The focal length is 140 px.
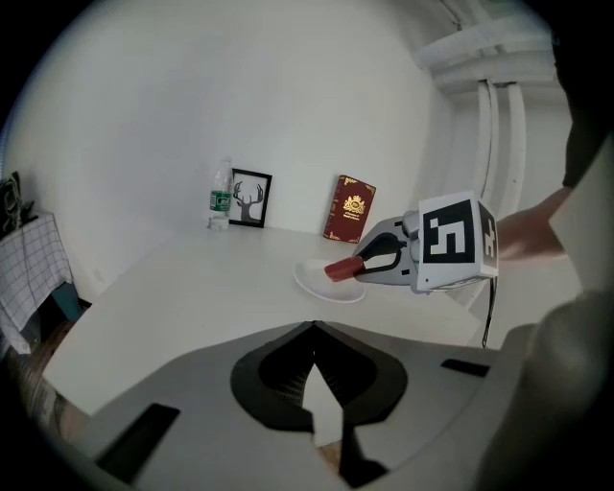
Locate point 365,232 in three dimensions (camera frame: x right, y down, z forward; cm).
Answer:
(28.7, -7.4, 72.1)

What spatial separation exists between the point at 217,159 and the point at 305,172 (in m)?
0.340

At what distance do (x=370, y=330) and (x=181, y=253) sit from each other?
1.297ft

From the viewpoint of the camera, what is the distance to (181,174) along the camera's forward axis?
407mm

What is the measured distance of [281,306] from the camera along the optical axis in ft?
0.688

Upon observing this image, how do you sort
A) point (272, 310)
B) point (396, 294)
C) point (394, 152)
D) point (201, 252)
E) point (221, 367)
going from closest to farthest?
point (221, 367)
point (272, 310)
point (201, 252)
point (396, 294)
point (394, 152)

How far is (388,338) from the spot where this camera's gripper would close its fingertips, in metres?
0.153

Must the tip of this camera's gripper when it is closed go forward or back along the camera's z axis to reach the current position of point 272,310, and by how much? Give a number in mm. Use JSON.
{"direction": "forward", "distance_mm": 89}

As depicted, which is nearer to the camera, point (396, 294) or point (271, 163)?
point (396, 294)

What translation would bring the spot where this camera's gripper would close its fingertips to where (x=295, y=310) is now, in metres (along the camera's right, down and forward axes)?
(-0.029, 0.043, 0.100)

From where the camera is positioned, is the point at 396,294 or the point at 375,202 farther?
the point at 375,202

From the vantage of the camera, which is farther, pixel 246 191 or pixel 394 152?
pixel 394 152

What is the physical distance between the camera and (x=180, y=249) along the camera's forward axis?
267 millimetres

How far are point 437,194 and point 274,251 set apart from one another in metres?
1.101

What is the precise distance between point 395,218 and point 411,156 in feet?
2.459

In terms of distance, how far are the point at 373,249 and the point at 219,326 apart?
25.1cm

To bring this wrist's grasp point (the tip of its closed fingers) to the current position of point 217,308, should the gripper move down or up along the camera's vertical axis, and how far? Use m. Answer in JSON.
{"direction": "down", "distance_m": 0.031}

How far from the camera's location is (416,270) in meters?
0.150

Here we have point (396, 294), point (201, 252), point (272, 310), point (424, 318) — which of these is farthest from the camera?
point (396, 294)

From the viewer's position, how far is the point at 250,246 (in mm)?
373

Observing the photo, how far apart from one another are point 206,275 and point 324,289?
221 millimetres

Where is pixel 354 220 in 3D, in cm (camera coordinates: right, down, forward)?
(20.1, -12.0, 62.6)

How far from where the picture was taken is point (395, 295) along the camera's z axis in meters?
0.309

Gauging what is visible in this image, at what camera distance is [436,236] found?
11.0cm

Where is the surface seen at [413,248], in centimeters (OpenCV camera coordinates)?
(12.2, 0.2, 14.8)

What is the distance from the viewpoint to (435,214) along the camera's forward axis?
0.374ft

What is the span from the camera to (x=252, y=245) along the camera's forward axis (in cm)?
38.3
